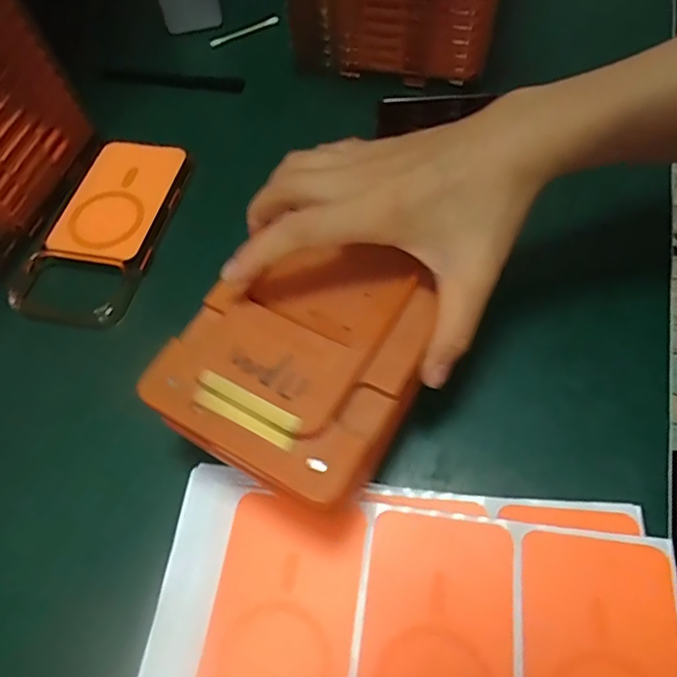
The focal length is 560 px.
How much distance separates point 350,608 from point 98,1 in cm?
58.1

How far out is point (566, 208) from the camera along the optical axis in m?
0.378

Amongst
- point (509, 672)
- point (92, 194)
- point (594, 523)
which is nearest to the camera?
point (509, 672)

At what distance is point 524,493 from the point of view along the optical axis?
291 mm

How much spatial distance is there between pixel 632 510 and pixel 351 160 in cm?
23.0

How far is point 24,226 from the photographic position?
40.1 cm

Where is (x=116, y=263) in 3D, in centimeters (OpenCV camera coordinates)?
(-15.2, -5.2, 38.1)

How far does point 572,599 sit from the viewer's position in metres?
0.264

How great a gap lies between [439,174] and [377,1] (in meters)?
0.248

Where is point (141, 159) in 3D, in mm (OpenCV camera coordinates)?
(-153, -139, 431)

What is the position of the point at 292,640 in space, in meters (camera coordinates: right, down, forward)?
(-0.022, 0.144, 0.265)

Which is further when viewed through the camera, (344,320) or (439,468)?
(439,468)

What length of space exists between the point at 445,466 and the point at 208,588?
13.8 centimetres

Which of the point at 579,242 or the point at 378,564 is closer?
the point at 378,564

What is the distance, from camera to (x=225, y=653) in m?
0.260

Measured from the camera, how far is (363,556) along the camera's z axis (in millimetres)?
282

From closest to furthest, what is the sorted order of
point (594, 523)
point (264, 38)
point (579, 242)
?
1. point (594, 523)
2. point (579, 242)
3. point (264, 38)

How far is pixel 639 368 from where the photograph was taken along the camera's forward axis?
332 millimetres

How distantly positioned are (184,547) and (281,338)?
0.124 m

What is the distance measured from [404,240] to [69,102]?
324 mm

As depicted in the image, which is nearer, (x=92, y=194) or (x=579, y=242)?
(x=579, y=242)

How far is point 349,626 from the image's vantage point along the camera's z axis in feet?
0.878

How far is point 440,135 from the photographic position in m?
0.274
